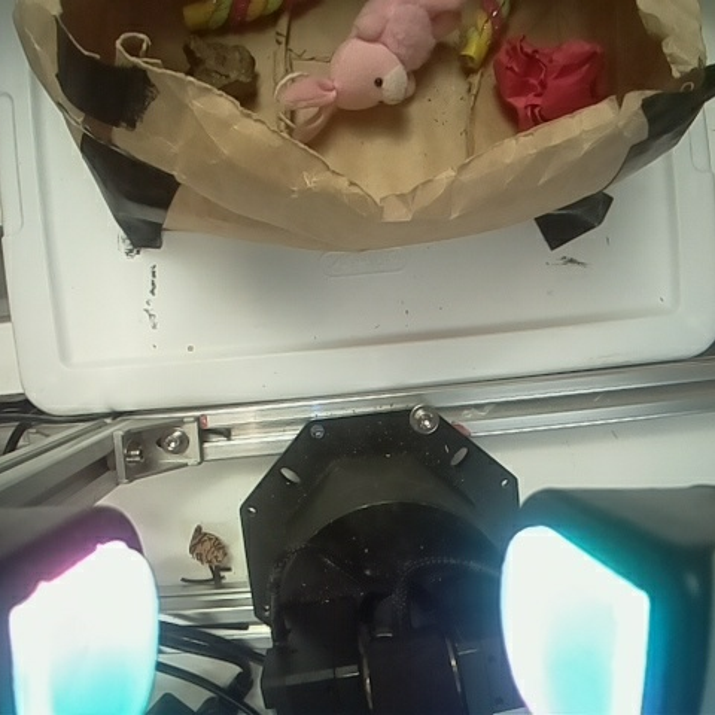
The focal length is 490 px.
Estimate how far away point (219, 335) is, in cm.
28.0
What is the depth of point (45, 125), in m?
0.283
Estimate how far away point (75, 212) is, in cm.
28.1
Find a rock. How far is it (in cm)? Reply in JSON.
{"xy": [221, 60], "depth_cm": 25.8}
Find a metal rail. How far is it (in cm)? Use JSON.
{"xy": [483, 411], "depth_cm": 28.2}
